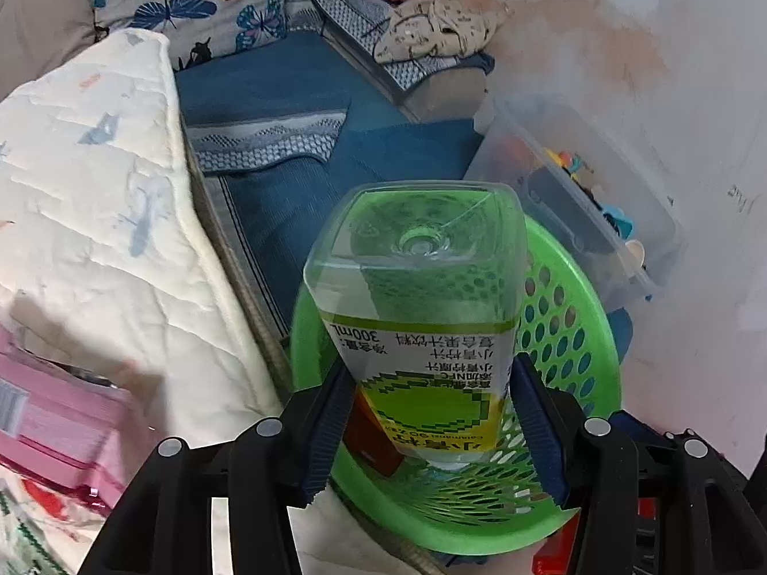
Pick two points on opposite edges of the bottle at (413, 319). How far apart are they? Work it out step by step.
Actual span ~ 4.9 cm
Edge pixels: (319, 311), (515, 329)
Span in the image = sqrt((515 - 319)**2 + (329 - 311)**2) = 197 px
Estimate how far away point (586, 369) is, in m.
0.296
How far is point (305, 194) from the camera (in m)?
0.601
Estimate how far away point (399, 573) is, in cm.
13.3
